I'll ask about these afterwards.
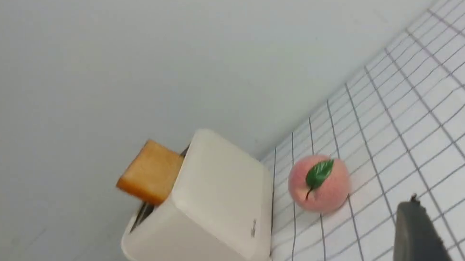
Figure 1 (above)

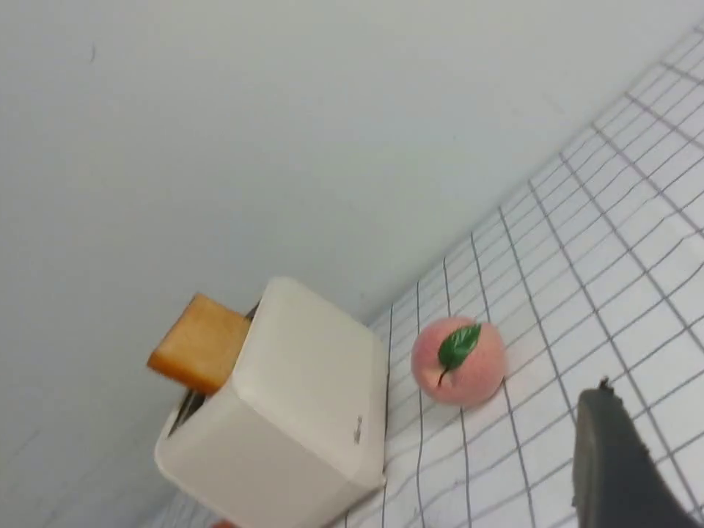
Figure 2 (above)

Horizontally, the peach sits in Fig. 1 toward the right.
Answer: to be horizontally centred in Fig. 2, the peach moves left.
